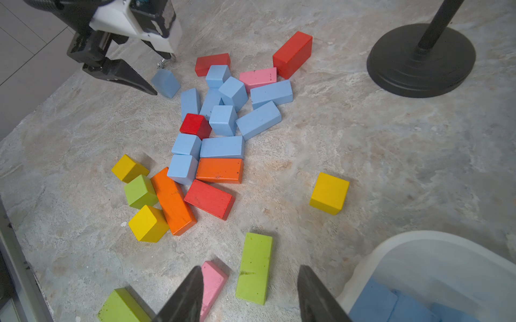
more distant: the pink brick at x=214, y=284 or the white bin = The pink brick
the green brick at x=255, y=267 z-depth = 0.19 metres
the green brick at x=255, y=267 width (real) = 0.03 metres
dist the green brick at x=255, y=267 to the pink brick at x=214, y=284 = 0.05 metres
